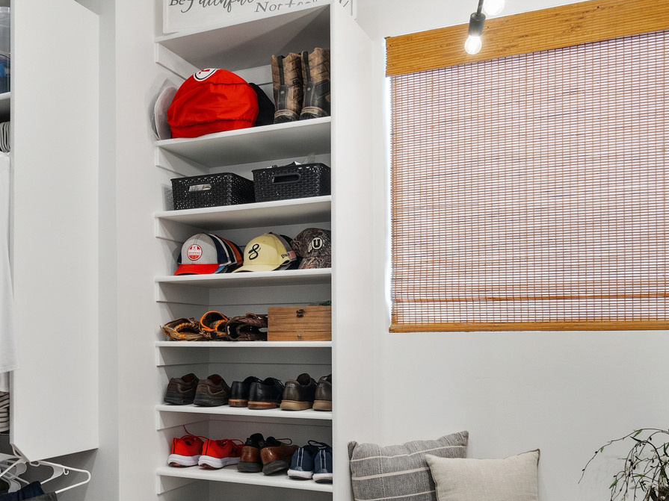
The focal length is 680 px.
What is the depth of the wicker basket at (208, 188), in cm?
264.8
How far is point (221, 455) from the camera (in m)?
2.668
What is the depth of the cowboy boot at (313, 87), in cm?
245.5
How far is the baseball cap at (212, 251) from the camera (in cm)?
268.8
